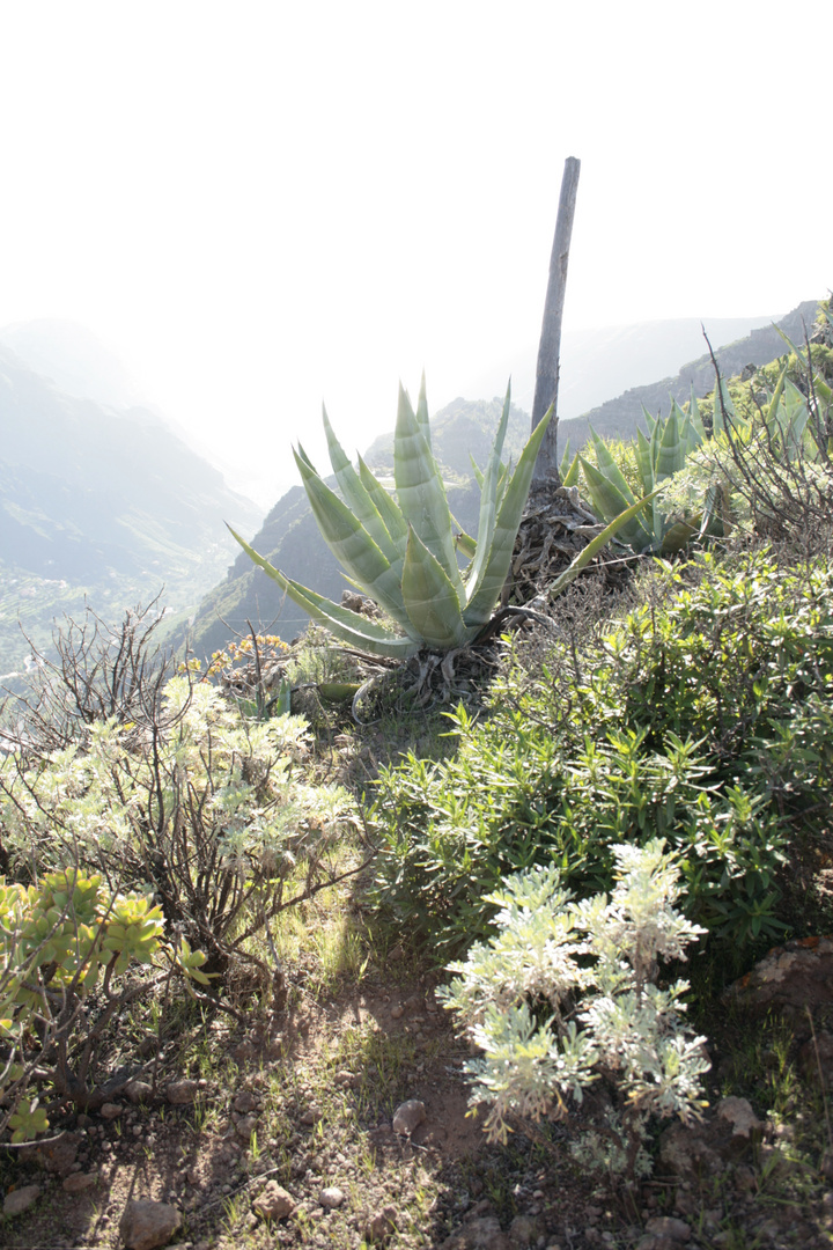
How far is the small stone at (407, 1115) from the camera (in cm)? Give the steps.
Edge pixels: (408, 1100), (408, 1136)
Actual span: about 9.0 cm
Apparent span = 1136 - 1100 = 36 px
Focal length: about 640 px
Distance from the camera = focal length * actual span / apparent span = 640 * 9.0 / 36 = 160.0 cm
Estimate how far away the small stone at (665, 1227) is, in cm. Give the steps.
Edge pixels: (647, 1221), (690, 1233)
Actual span: about 8.1 cm
Apparent span = sqrt((690 - 647)^2 + (1233 - 1221)^2) = 45 px
Distance from the camera = focal length * actual span / apparent span = 640 * 8.1 / 45 = 115.2 cm
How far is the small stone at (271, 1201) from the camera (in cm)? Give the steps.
Edge pixels: (284, 1187), (259, 1218)
Actual span: about 8.4 cm
Apparent span = sqrt((284 - 259)^2 + (1218 - 1187)^2) = 40 px
Distance from the camera = focal length * actual span / apparent span = 640 * 8.4 / 40 = 134.4 cm
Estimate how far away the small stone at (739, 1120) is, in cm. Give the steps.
Edge pixels: (722, 1098), (751, 1136)
Actual span: about 9.4 cm
Apparent span = sqrt((751 - 722)^2 + (1136 - 1098)^2) = 48 px
Distance from the camera = focal length * actual span / apparent span = 640 * 9.4 / 48 = 125.3 cm
